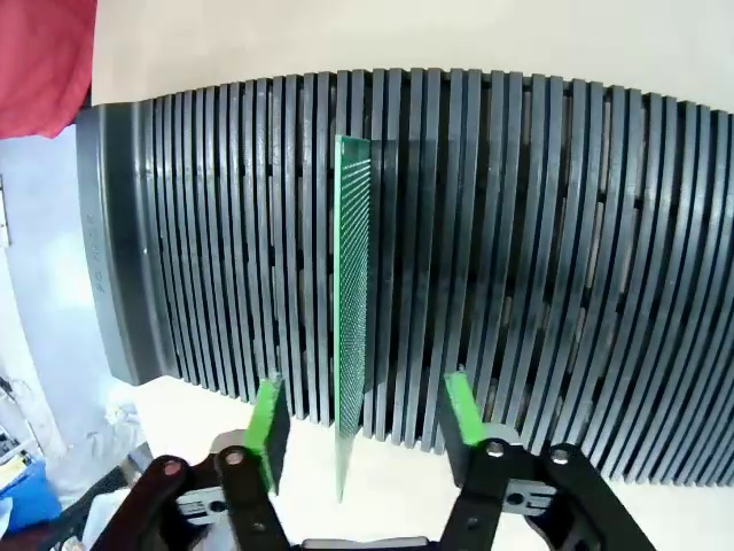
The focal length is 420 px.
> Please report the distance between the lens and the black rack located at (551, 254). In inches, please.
6.2 inches
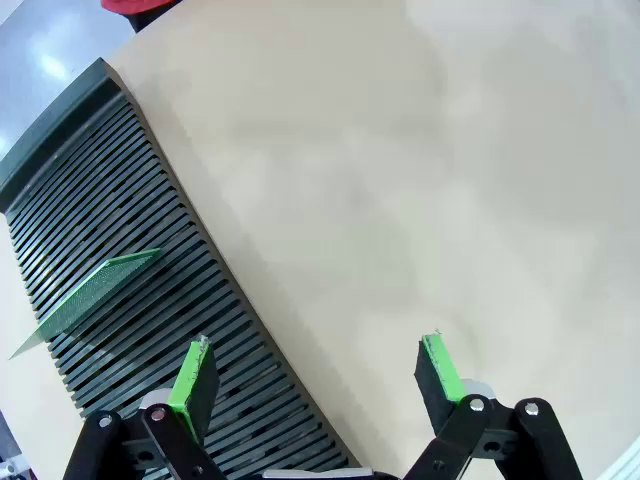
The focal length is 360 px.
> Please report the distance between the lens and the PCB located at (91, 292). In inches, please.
8.4 inches
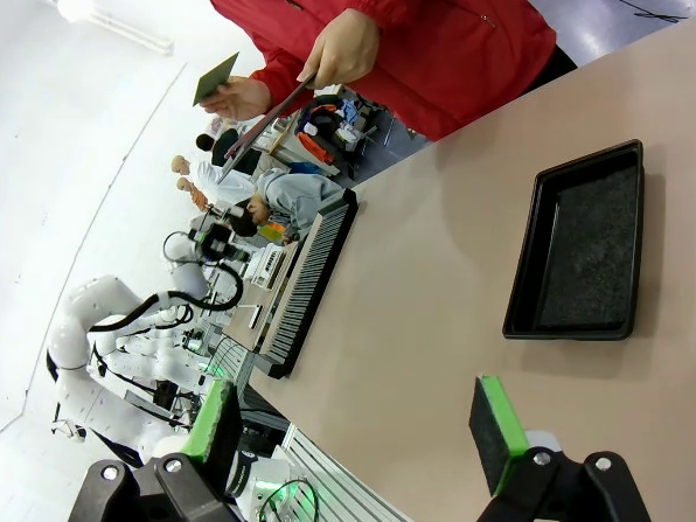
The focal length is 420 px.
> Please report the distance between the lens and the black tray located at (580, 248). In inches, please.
14.0 inches
